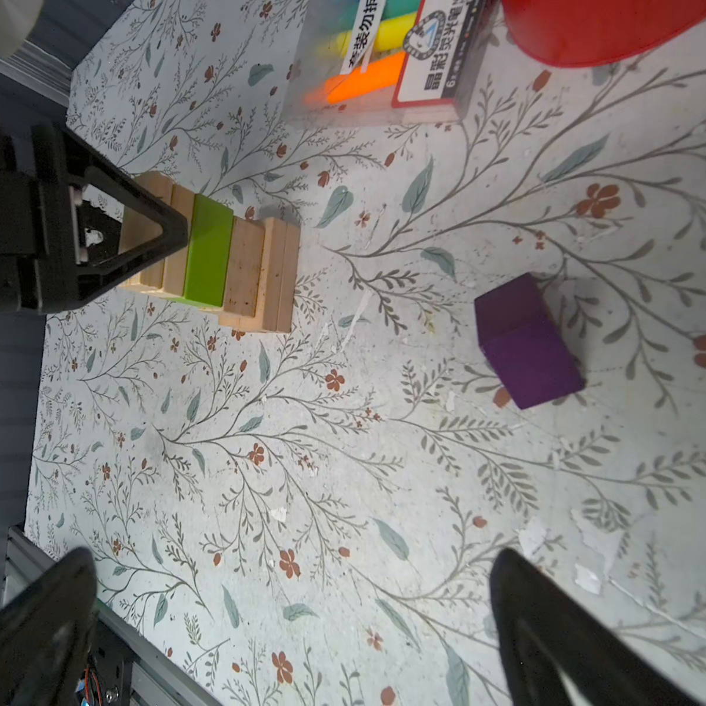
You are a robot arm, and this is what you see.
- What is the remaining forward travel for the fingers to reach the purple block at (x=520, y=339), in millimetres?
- I'd say 92 mm.
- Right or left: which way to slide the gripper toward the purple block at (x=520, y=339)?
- Right, judging by the image.
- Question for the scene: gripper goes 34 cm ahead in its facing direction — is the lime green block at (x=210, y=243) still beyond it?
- no
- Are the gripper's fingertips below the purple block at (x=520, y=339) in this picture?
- Yes.
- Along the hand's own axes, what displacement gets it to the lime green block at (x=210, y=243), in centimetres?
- It's 5 cm to the left, 3 cm up and 18 cm forward in the gripper's frame.
